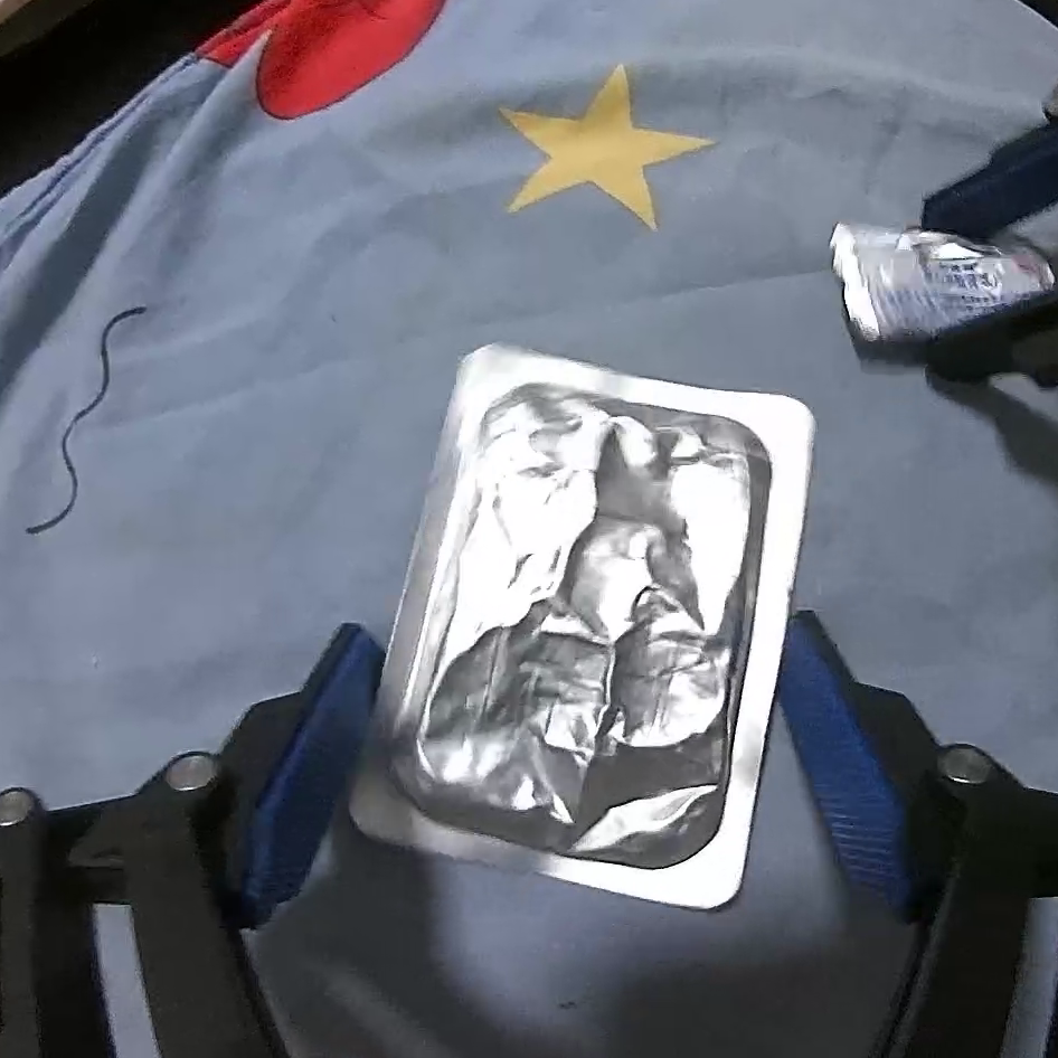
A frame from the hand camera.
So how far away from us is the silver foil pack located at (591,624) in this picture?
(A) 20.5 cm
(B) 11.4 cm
B
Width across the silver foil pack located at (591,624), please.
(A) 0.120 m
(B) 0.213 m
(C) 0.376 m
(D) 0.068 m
D
